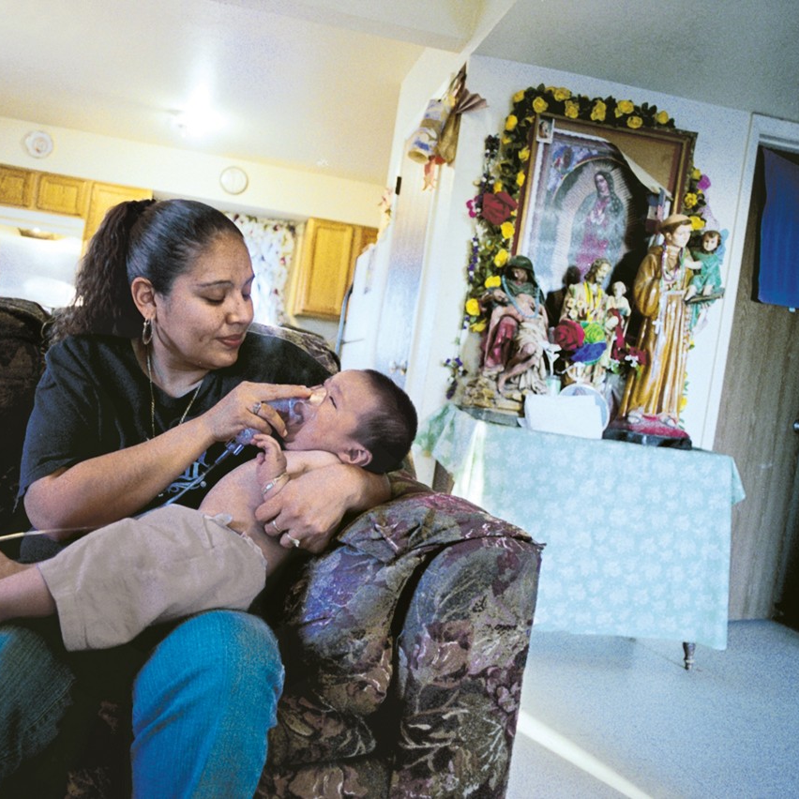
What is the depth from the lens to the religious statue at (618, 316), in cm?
320.9
